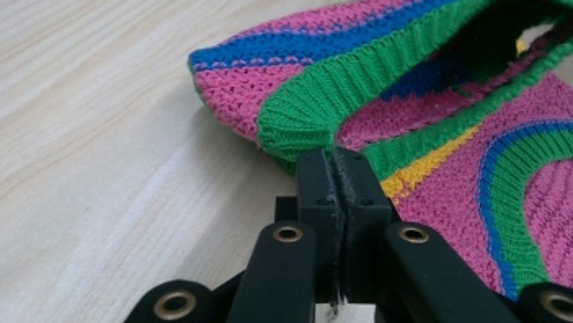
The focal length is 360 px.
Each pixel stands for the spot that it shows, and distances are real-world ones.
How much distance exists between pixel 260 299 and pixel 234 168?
9.2 cm

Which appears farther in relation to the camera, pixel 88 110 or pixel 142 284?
pixel 88 110

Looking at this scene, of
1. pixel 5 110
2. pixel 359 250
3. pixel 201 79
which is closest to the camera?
pixel 359 250

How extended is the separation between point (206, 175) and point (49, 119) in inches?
2.56

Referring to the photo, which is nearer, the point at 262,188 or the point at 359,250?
the point at 359,250

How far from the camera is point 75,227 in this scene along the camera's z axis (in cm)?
12.1

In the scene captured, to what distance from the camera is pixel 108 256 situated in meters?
0.12

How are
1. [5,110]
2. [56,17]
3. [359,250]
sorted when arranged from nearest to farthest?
[359,250]
[5,110]
[56,17]

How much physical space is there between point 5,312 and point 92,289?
0.074 feet

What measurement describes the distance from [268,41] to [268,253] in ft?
0.28

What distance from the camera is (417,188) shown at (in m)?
0.13

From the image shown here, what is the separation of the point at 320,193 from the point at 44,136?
0.12 metres

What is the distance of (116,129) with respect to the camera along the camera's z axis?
0.14 metres

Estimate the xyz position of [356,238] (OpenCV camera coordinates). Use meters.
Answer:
(0.015, 0.016, 0.075)

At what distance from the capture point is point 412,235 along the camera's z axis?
0.07 m

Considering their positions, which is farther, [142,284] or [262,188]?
[262,188]

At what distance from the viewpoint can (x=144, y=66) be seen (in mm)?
163

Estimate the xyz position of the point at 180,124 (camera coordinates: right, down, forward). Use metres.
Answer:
(-0.044, -0.015, 0.150)

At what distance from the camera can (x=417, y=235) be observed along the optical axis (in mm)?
70

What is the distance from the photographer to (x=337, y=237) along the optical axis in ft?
0.25

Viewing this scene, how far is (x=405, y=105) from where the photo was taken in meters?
0.16

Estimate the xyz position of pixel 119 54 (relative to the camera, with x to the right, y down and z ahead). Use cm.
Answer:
(-7.6, -4.9, 16.4)

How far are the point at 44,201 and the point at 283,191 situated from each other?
0.08m
